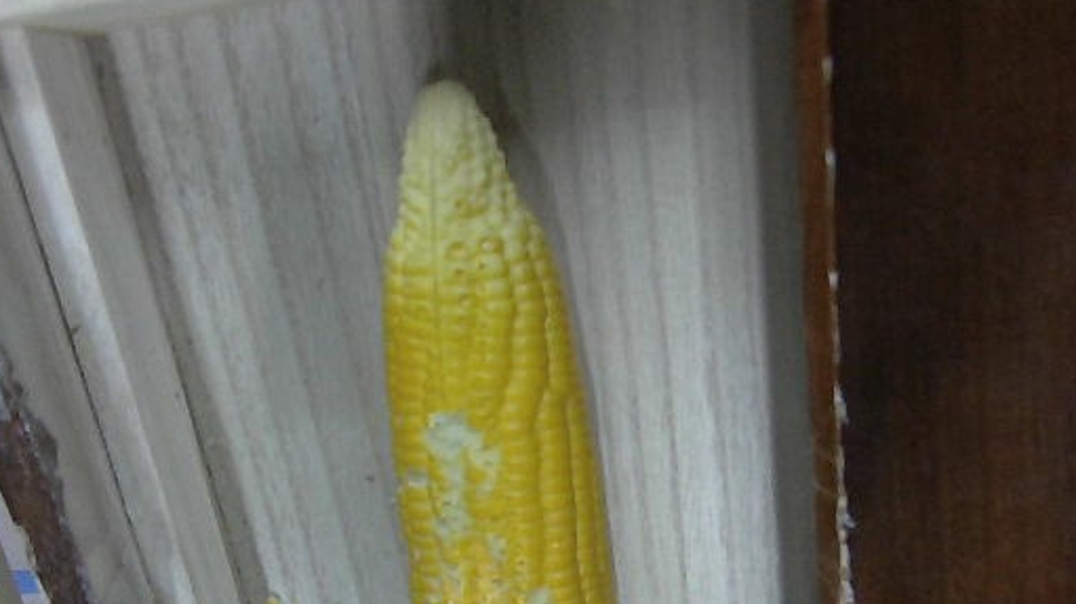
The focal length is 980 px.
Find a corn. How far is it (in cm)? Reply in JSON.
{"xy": [493, 447], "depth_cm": 23.3}
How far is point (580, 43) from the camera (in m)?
0.25
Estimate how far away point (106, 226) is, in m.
0.23
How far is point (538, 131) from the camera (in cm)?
25.8
